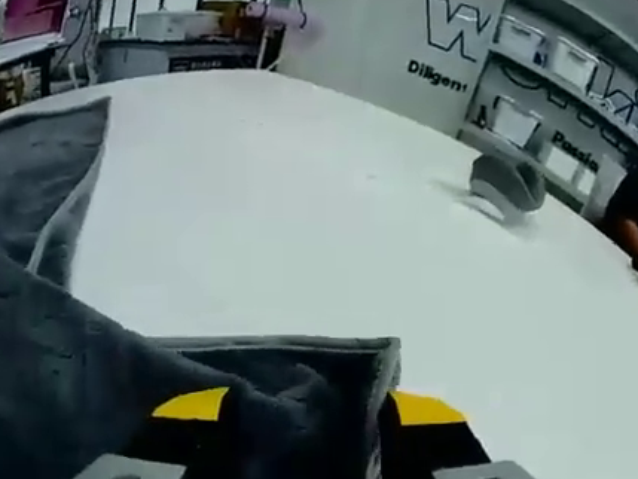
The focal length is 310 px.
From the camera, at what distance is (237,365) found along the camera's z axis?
13.2 cm

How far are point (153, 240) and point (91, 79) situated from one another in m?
2.631

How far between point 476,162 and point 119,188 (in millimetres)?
470

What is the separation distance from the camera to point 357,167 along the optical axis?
1.396 ft

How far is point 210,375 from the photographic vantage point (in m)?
0.115

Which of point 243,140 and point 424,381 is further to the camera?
point 243,140

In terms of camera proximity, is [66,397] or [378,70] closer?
[66,397]

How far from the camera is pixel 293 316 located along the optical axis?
195mm

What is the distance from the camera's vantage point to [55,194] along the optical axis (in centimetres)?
20.8

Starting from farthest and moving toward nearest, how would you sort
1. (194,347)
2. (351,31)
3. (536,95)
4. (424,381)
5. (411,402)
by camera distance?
(351,31) → (536,95) → (424,381) → (194,347) → (411,402)

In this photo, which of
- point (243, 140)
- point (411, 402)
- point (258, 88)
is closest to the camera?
point (411, 402)

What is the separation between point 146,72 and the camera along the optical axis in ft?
5.975

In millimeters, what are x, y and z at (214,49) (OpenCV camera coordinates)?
(-775, -1444, 1976)

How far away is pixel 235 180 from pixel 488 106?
2.376 m

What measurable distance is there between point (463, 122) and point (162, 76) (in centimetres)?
170.2

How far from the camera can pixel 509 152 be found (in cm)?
162.3

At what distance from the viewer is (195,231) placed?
0.236 metres

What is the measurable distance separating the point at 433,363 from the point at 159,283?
0.188 metres

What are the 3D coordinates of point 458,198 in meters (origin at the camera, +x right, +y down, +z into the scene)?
(0.211, -0.062, 0.440)

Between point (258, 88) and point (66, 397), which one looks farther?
point (258, 88)

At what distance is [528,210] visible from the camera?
40.1 cm

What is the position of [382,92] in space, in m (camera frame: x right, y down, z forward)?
(0.540, -1.223, 2.389)

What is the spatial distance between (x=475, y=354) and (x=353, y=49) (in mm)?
2657
